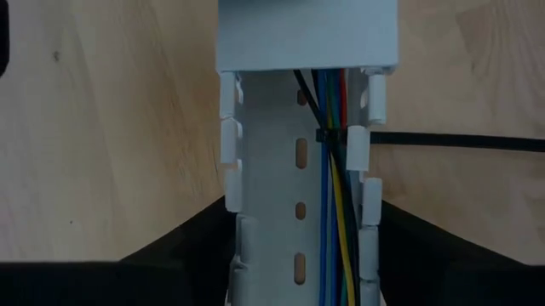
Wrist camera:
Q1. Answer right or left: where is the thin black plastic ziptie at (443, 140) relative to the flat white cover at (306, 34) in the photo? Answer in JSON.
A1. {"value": "right"}

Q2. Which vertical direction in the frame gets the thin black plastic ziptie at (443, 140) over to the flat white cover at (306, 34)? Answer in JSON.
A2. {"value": "up"}

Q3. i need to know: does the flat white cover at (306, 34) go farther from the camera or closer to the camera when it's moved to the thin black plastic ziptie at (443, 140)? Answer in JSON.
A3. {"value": "farther"}

